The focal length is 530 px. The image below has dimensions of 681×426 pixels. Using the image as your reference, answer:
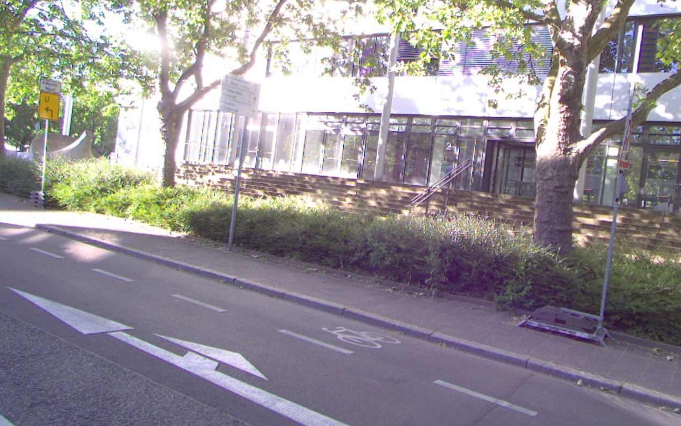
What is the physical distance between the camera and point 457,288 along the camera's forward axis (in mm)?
8654

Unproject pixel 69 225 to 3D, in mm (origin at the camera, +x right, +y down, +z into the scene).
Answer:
(-6245, 271, 13027)

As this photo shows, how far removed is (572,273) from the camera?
775cm

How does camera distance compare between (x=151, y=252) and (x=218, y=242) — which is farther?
(x=218, y=242)

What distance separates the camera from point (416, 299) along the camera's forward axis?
8.52m

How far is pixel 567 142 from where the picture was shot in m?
8.31

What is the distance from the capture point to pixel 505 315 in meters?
7.90

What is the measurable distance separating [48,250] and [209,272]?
2.93 meters

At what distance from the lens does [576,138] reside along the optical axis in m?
8.32

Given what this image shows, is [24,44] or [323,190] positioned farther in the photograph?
[24,44]

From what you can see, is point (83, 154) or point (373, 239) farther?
point (83, 154)

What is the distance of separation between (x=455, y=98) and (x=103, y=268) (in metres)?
17.4

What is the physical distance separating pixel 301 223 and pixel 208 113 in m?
25.6

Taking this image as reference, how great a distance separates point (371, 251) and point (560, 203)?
338cm

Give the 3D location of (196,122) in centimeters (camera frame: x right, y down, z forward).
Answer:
(-897, -547, 3429)

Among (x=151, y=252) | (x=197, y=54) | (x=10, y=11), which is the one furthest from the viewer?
(x=10, y=11)

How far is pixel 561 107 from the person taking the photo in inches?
327

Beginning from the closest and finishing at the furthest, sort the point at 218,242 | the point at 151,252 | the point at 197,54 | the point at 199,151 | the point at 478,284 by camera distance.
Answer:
the point at 478,284 → the point at 151,252 → the point at 218,242 → the point at 197,54 → the point at 199,151

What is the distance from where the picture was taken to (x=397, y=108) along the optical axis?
24.4 metres

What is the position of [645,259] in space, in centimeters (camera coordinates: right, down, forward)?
(525, 78, 874)

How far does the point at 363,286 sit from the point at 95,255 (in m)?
4.82

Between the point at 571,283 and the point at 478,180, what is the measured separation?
49.2 ft

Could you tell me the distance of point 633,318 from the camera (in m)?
7.12
